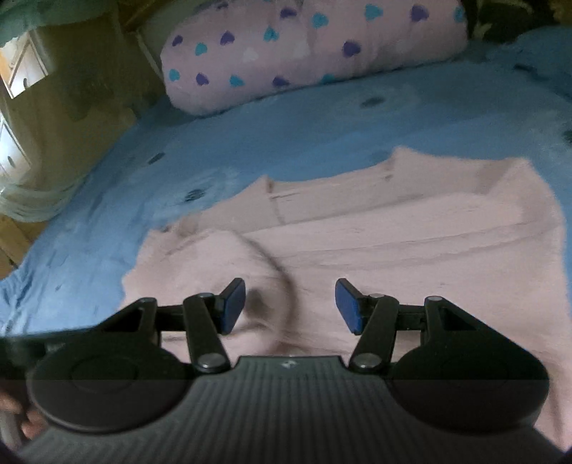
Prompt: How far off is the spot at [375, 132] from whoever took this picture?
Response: Around 351 mm.

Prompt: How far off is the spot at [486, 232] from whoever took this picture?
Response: Around 173 mm.

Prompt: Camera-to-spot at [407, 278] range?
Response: Around 180 mm.

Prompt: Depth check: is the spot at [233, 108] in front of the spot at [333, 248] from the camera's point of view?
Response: Nope.

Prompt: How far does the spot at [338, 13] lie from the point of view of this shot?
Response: Around 449 mm.

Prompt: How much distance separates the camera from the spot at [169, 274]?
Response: Around 230 mm.

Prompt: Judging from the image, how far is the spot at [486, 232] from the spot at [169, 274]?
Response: Around 282 mm.

